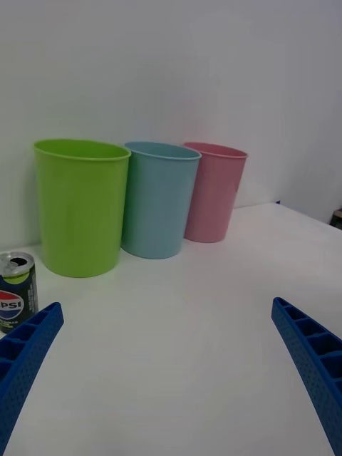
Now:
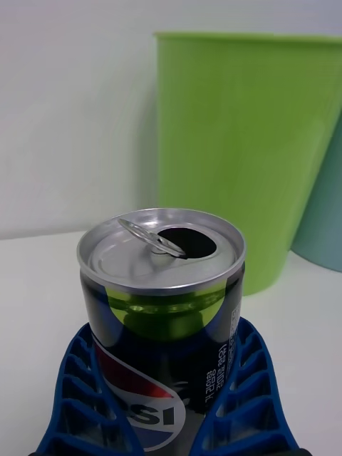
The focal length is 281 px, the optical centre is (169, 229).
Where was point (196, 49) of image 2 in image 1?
[53, 161]
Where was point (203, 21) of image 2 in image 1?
[59, 131]
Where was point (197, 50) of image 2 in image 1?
[53, 161]
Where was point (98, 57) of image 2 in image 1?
out of view
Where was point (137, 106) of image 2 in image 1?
[22, 174]
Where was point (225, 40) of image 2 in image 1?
[65, 159]
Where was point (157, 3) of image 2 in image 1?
[31, 123]
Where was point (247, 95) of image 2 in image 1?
[77, 179]
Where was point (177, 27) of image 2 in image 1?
[44, 134]
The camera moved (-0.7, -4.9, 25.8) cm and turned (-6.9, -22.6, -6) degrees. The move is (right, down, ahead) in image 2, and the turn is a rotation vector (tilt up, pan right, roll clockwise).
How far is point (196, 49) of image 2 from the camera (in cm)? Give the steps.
In image 1: (53, 161)
Lens distortion: small
With the camera's turn undone = (53, 161) rotated by (6.9, 22.6, 6) degrees = (177, 124)
Parallax in y = 124 − 49 = 75 px
Pixels from centre = 124 − 229 = -105 px
Depth = (focal length × move down − pixels from centre × move ahead) / parallax = (281 × (-4.9) − (-105) × 25.8) / 75 = (-1376.9 − (-2709)) / 75 = 1332.1 / 75 = 17.8 cm
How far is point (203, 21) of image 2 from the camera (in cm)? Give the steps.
In image 1: (59, 131)
Lens distortion: small
With the camera's turn undone = (59, 131) rotated by (6.9, 22.6, 6) degrees = (185, 94)
Parallax in y = 94 − 21 = 73 px
Pixels from centre = 94 − 229 = -135 px
Depth = (focal length × move down − pixels from centre × move ahead) / parallax = (281 × (-4.9) − (-135) × 25.8) / 73 = (-1376.9 − (-3483)) / 73 = 2106.1 / 73 = 28.9 cm
